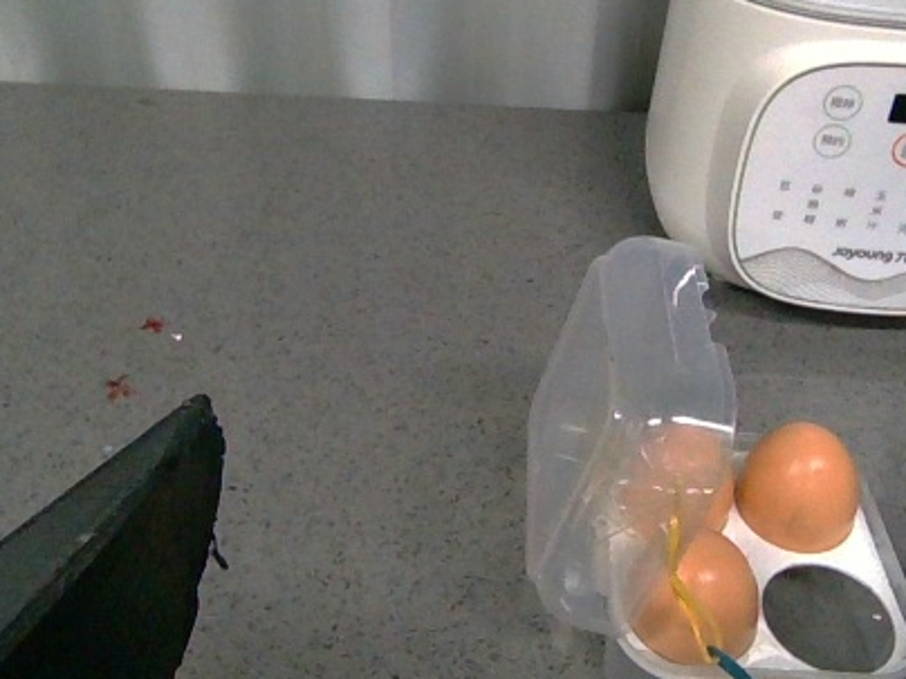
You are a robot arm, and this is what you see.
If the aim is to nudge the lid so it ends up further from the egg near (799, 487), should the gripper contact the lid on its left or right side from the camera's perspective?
right
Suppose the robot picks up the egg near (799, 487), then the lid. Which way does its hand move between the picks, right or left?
left
